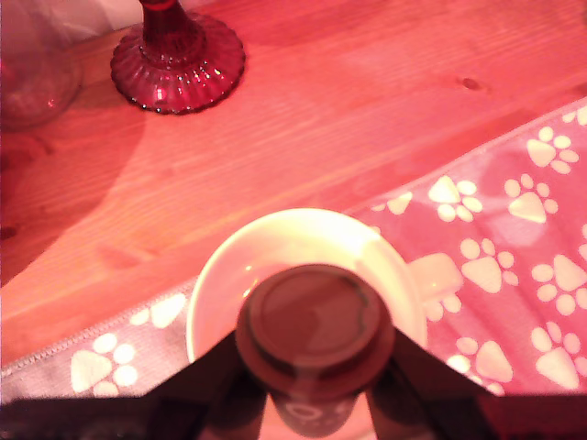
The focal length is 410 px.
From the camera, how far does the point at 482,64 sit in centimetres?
29.6

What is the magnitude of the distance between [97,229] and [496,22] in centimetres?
31.7

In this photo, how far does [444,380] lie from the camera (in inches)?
3.17

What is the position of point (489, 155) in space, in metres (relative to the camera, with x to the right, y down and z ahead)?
(0.120, -0.042, 0.258)

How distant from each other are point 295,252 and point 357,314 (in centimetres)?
8.4

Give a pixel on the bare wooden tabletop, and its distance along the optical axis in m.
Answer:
(321, 120), 0.274 m

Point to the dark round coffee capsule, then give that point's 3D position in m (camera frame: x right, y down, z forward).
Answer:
(314,331), at (0.004, 0.022, 0.086)

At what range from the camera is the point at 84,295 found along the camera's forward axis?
0.223m

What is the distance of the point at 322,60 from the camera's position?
29.7 centimetres

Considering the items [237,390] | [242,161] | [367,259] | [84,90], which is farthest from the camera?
[84,90]

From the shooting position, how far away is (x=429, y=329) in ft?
0.706

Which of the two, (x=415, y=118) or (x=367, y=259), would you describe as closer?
(x=367, y=259)

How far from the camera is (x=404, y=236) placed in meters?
0.236

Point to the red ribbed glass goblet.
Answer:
(177,56)

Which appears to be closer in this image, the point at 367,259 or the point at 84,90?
the point at 367,259

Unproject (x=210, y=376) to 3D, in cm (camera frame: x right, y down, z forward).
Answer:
(-1.7, 3.1, 8.5)

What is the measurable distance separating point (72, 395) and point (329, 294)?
0.560 ft

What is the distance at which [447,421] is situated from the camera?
6.2 cm

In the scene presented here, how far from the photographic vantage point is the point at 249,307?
0.093 meters

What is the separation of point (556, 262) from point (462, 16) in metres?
0.199
